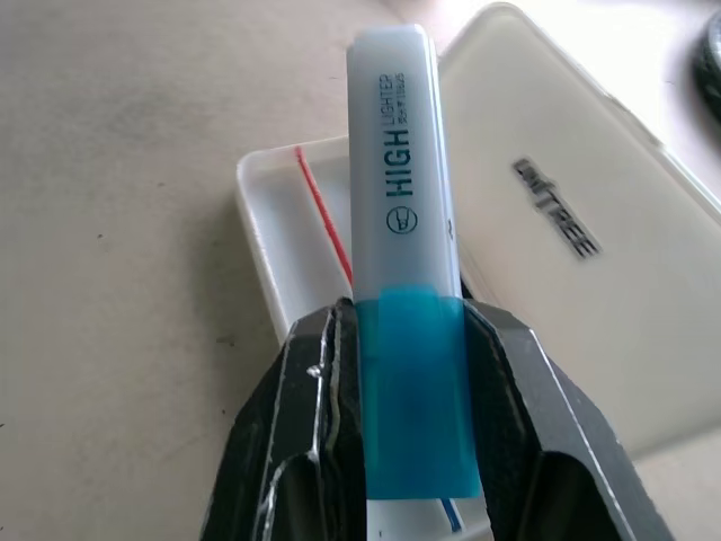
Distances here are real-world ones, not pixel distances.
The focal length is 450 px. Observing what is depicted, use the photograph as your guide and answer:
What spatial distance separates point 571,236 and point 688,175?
0.150ft

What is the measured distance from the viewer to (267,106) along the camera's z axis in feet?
0.912

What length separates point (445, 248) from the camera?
9.6 centimetres

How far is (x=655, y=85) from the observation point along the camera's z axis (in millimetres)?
353

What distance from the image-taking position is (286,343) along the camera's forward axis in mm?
76

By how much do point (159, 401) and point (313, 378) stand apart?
5.46 inches

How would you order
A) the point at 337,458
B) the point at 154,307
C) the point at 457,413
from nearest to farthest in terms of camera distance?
the point at 337,458
the point at 457,413
the point at 154,307

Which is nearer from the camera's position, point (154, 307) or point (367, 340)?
point (367, 340)

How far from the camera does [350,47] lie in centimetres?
11.5

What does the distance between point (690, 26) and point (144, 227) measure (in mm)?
498

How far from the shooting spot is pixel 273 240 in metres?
0.214

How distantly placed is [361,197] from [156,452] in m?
0.134

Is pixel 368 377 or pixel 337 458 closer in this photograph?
pixel 337 458

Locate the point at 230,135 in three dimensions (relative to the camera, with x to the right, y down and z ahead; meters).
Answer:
(-0.073, -0.081, 0.260)

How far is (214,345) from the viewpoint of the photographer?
193 mm

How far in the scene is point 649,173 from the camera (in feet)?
0.555

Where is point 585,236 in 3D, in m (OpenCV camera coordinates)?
(0.094, -0.015, 0.181)

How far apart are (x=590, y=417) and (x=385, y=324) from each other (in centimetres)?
4.0

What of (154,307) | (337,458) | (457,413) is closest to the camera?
(337,458)

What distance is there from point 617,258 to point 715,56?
0.309m

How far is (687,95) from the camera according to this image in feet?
1.150

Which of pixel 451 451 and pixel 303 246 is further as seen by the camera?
pixel 303 246

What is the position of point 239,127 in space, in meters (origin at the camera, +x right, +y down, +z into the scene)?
(-0.069, -0.087, 0.264)
